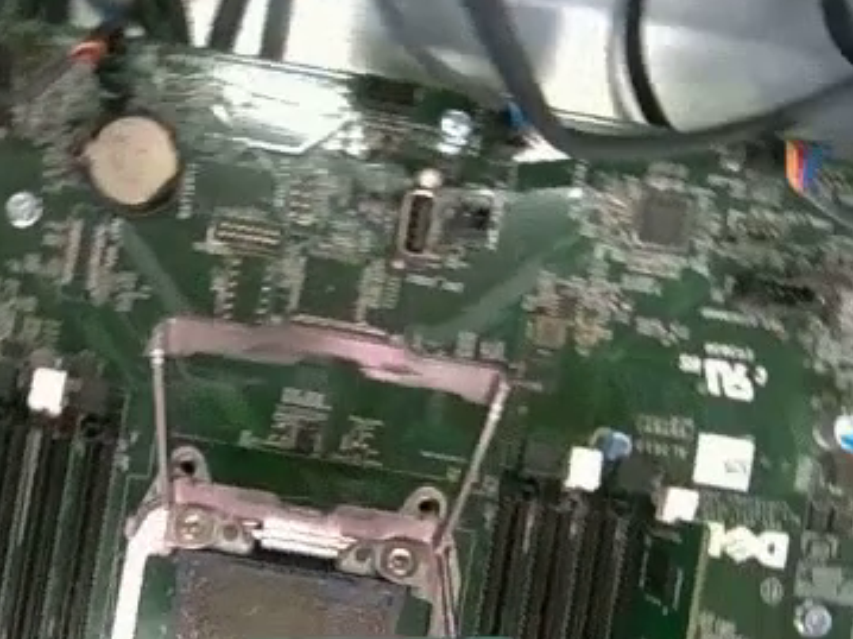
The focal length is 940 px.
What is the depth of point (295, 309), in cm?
21.8
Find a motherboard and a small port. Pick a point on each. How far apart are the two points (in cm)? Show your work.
Motherboard: at (305, 357), depth ≈ 21.8 cm
Small port: at (414, 231), depth ≈ 20.7 cm
Gap in the image plane ≈ 3.6 cm
Depth gap = 21.8 - 20.7 = 1.1 cm
Distance = sqrt(gap in the image plane^2 + depth gap^2) = sqrt(3.6^2 + 1.1^2) = 3.8 cm
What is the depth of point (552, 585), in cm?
21.4
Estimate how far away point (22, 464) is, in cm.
21.2
